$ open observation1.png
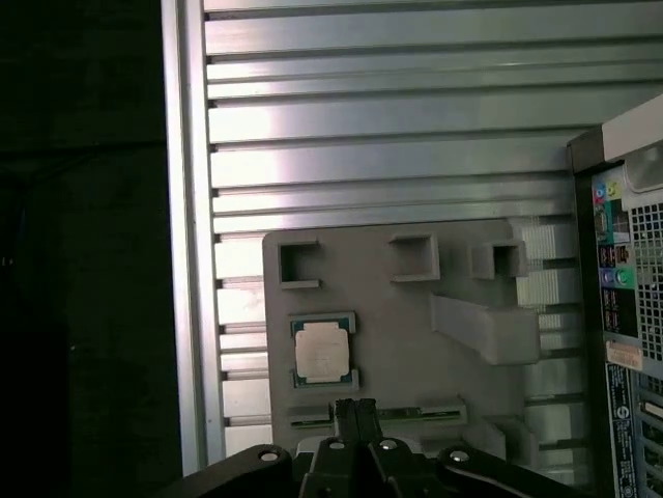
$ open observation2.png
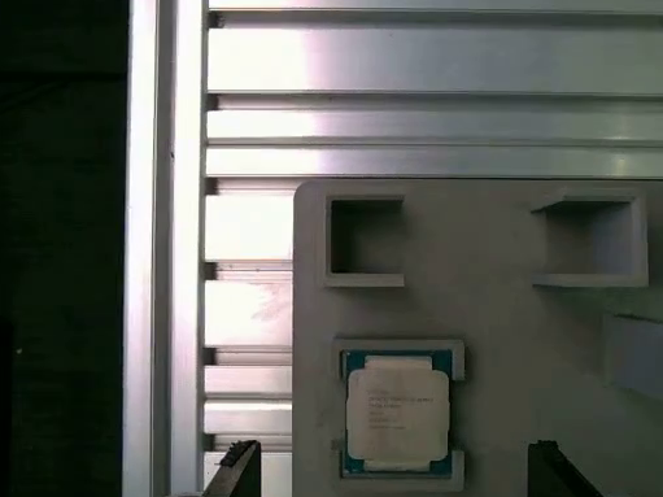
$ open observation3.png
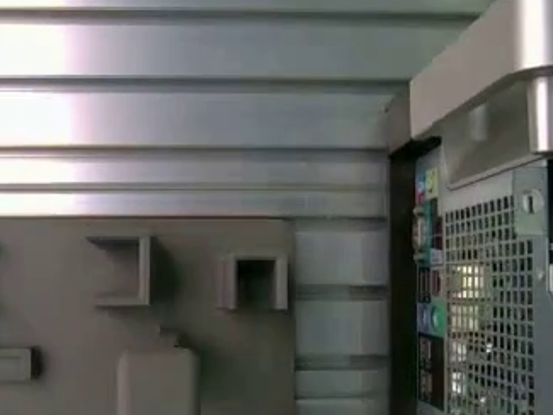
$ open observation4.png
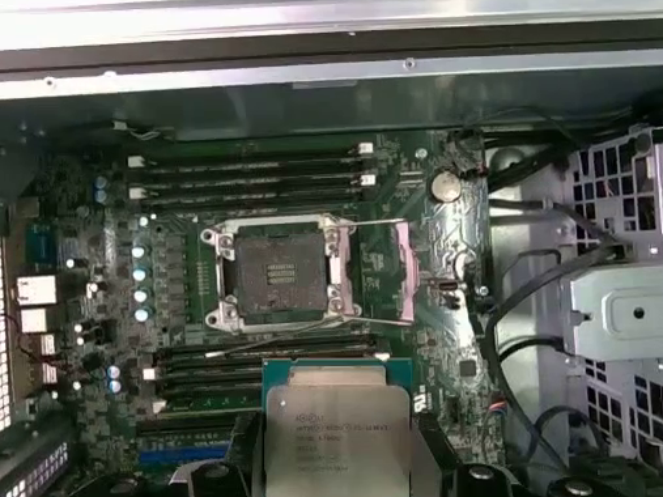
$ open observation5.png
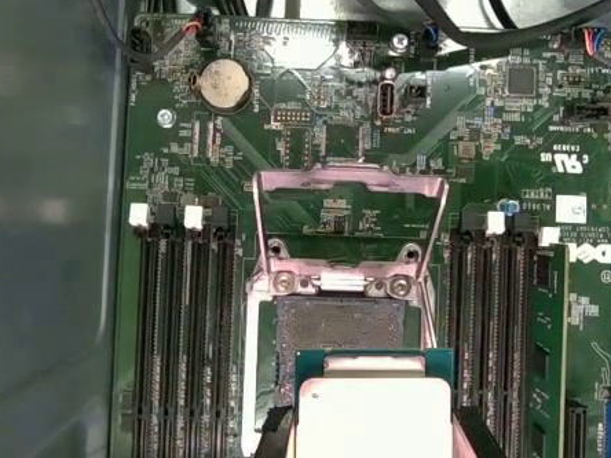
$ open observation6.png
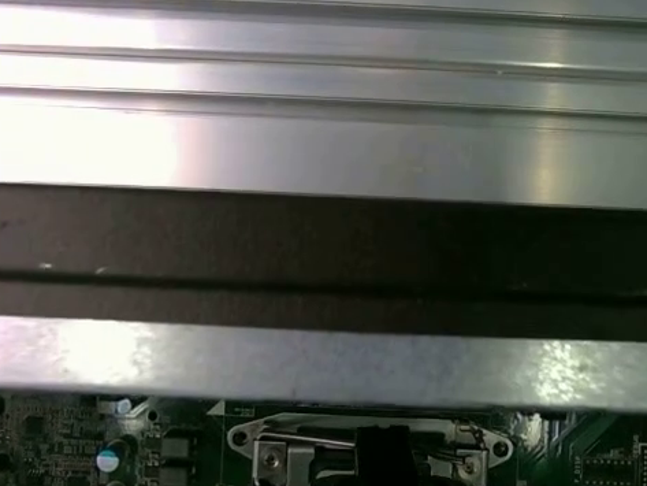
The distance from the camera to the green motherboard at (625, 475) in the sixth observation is 19.3 centimeters.
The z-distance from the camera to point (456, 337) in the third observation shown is 32.2 centimeters.
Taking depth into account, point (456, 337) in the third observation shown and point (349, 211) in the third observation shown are 10.3 centimeters apart.
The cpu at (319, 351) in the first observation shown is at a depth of 33.5 centimeters.
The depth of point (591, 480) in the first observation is 35.7 centimeters.
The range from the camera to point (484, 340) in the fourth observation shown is 36.0 centimeters.
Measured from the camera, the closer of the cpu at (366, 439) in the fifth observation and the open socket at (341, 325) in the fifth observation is the cpu.
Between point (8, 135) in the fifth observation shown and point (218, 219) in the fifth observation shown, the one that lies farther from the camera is point (218, 219) in the fifth observation shown.
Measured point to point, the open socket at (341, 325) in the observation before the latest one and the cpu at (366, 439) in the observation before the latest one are 7.2 centimeters apart.
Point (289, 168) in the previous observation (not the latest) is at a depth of 22.4 centimeters.
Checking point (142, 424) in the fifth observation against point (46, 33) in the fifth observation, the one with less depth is point (46, 33) in the fifth observation.
